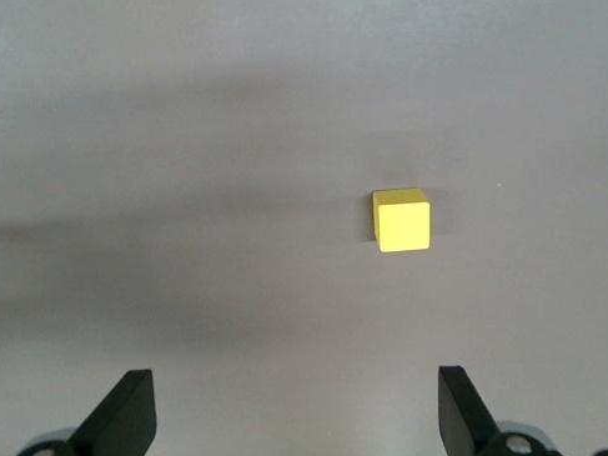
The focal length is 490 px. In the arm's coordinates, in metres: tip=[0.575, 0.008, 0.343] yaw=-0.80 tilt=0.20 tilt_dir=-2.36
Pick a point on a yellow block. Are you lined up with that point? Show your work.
Yellow block: pixel (402, 211)
Where the gripper would land: (313, 153)
Gap right in the picture ≈ 0.086 m
Gap up in the picture ≈ -0.049 m
Picture right, in the arm's axes = (cos(yaw), sin(yaw)) = (cos(-0.80), sin(-0.80)) = (0.697, -0.717)
Picture up, in the arm's axes = (-sin(yaw), cos(yaw)) = (0.717, 0.697)
Move = gap right × picture right + gap up × picture up = 0.086 × (0.697, -0.717) + (-0.049) × (0.717, 0.697) = (0.025, -0.096) m
New position = tip + move = (0.575, 0.008) + (0.025, -0.096) = (0.600, -0.088) m
Distance to move = √(0.025² + (-0.096)²) = 0.099 m
Lined up (within 0.02 m)? 0.099 ≥ 0.02, so no
